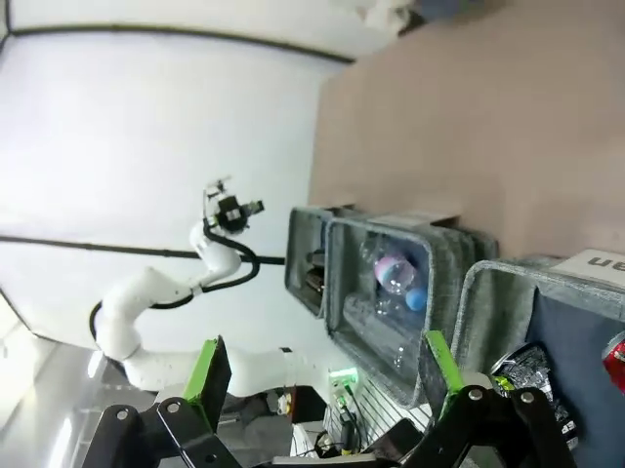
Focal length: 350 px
Query: which is nearer, the spot at pixel (253, 363) or the black-silver can at (522, 366)
Result: black-silver can at (522, 366)
Query: Which sits further from the lens, the spot at pixel (612, 179) or the spot at pixel (165, 199)?
Result: spot at pixel (165, 199)
Query: Depth to the spot at pixel (402, 57), please. Give it in inches. Number only.
Result: 23.5
Query: Depth of the spot at pixel (487, 27) from the viewer (inches)? Number only.
Result: 15.1
Query: How far from the camera would you say the spot at pixel (551, 166) is (inches)? Number only.
Result: 12.4
Query: Checking: how far is the spot at pixel (613, 276) from my camera right now (inches)? Number only.
Result: 7.6
